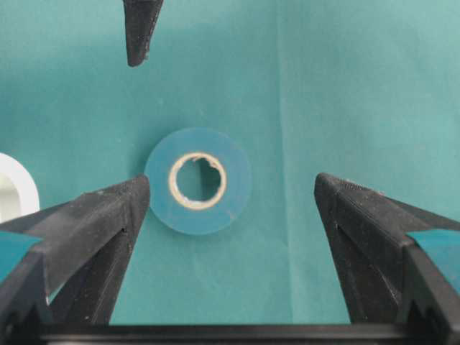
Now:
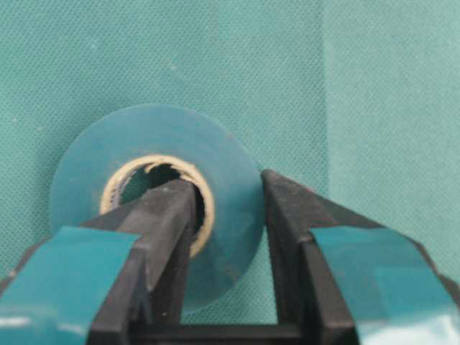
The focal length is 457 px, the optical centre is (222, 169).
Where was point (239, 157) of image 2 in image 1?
[237, 156]
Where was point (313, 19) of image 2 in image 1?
[275, 88]
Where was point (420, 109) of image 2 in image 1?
[331, 133]
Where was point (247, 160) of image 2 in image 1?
[241, 158]
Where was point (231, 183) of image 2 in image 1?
[234, 169]
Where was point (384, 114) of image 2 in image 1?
[312, 136]
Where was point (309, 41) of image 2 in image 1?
[273, 99]
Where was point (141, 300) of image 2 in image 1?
on the gripper
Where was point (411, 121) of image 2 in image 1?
[326, 140]
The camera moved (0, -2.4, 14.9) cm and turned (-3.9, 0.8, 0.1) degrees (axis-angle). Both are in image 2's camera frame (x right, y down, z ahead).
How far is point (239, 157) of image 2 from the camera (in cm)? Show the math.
Match in image 1: (237, 156)
Lens distortion: small
With the camera's turn undone = (237, 156) rotated by (3.9, -0.8, -0.1) degrees = (231, 125)
Shift in y = 125 - 157 = -32 px
Pixels from centre = 125 - 169 = -44 px
Depth = (focal length * move down - pixels from centre * move ahead) / shift = (457 * (-2.4) - (-44) * 14.9) / (-32) = (-1096.8 - (-655.6)) / (-32) = -441.2 / (-32) = 13.8 cm
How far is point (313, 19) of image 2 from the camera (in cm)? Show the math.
Match in image 1: (275, 88)
Lens distortion: small
With the camera's turn undone = (275, 88) rotated by (3.9, -0.8, -0.1) degrees = (269, 56)
Shift in x = 269 - 313 = -44 px
Pixels from centre = 269 - 222 = 47 px
Depth = (focal length * move right - pixels from centre * move ahead) / shift = (457 * 0 - 47 * 14.9) / (-44) = (0 - 700.3) / (-44) = -700.3 / (-44) = 15.9 cm
